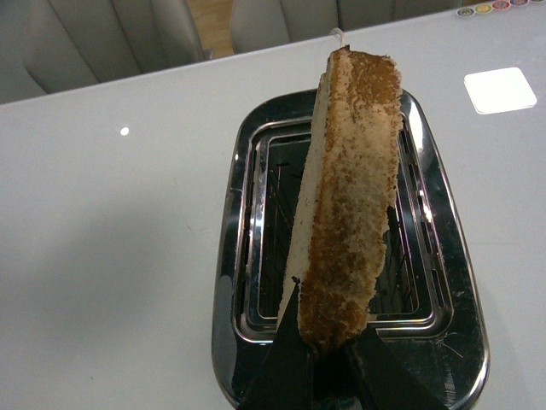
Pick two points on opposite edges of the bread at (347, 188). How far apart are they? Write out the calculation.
True size ≈ 7.4 cm
Opposite edges: (319, 354), (371, 55)
Size in the image = √((371 - 319)² + (354 - 55)²) = 303 px
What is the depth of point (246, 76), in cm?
62.1
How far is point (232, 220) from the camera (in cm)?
23.5
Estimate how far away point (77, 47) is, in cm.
84.9
